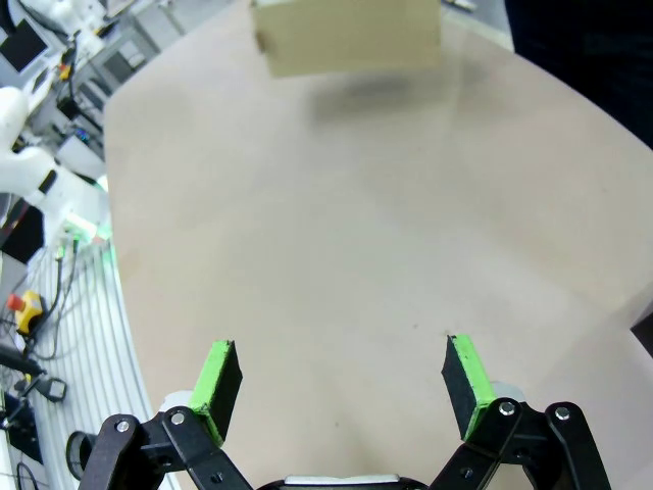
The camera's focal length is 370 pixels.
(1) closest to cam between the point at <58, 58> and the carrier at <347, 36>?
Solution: Pretty sure it's the carrier at <347, 36>.
